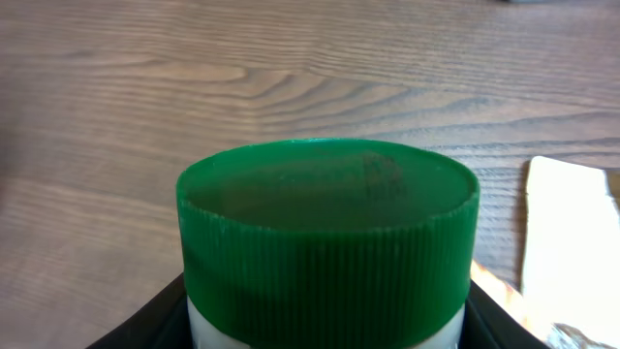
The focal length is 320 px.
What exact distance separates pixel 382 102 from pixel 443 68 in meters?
0.054

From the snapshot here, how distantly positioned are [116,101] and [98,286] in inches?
5.91

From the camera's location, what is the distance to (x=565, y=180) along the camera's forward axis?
0.686 ft

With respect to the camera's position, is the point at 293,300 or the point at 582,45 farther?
the point at 582,45

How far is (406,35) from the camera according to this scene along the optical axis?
248 millimetres

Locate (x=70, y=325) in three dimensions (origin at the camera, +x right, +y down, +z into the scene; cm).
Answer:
(-17.6, 10.9, 22.8)

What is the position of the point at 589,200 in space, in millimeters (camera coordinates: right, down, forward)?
(183, 16, 205)

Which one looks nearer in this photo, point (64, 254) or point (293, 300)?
point (293, 300)

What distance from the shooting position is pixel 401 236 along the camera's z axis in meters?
0.051

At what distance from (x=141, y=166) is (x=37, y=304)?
5.00 inches

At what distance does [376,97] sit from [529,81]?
0.111 meters

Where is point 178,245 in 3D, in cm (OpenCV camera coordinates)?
(-9.7, 5.2, 23.1)

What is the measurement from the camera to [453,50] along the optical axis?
240 mm

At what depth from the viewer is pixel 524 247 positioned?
0.667 feet

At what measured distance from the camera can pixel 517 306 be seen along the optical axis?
0.643 ft

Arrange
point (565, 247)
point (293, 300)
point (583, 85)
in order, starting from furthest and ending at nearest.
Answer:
point (583, 85)
point (565, 247)
point (293, 300)

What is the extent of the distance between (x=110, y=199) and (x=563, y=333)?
0.326 m

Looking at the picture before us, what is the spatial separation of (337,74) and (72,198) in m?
0.234

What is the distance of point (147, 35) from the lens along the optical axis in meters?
0.279

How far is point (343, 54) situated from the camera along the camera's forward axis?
0.251 metres

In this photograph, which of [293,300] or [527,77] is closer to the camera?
[293,300]

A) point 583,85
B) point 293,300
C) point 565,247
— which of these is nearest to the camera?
point 293,300

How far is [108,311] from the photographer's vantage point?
22.6 cm
